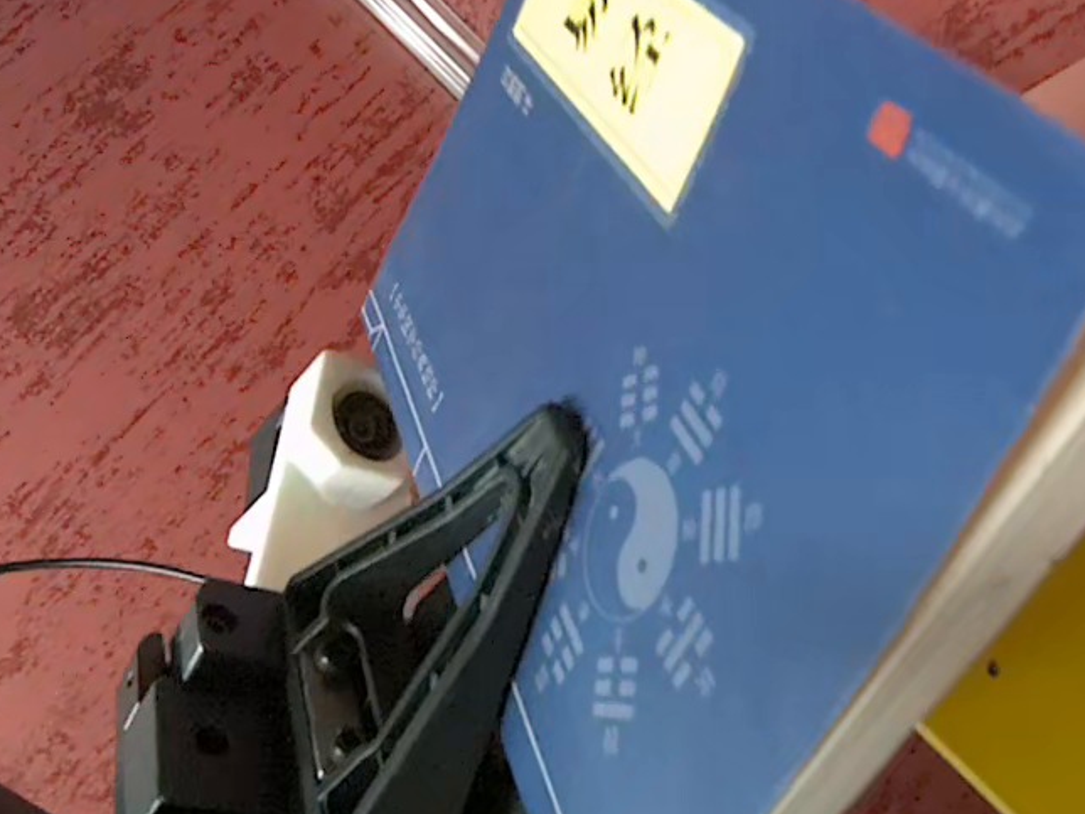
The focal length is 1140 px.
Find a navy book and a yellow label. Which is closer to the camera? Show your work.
Navy book: pixel (875, 321), depth ≈ 14.7 cm
Yellow label: pixel (637, 54), depth ≈ 21.7 cm
Compare the depths: 14.7 < 21.7
Closer to the camera: navy book
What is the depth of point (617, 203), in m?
0.211
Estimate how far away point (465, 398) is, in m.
0.248
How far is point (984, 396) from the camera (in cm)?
13.0
